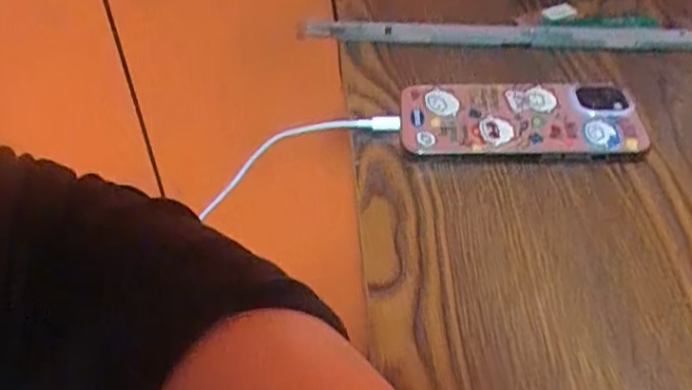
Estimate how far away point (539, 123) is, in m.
0.387
